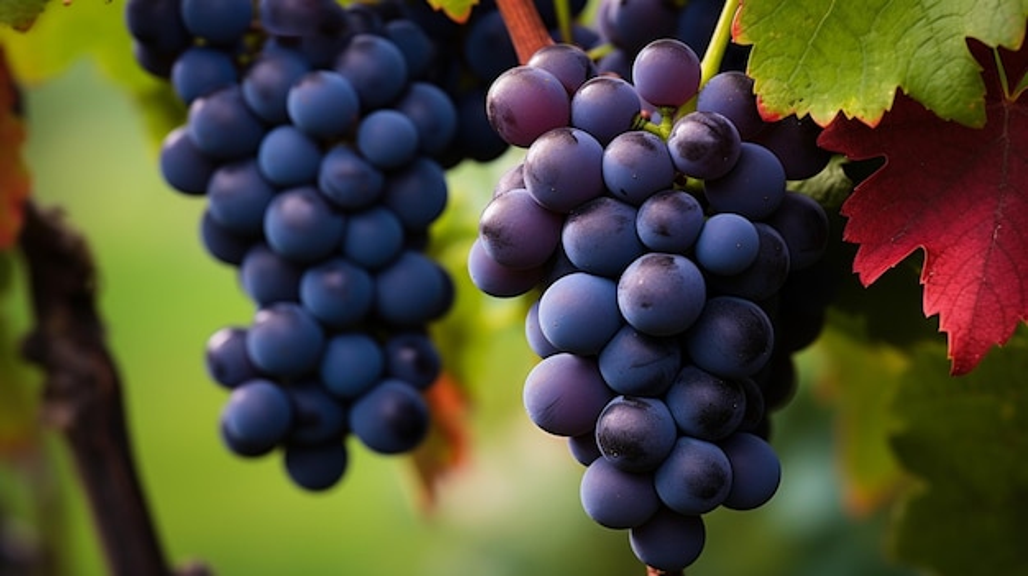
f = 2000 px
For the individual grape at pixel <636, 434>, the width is 1.5 centimeters.
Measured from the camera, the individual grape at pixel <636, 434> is 37.7 centimeters away.
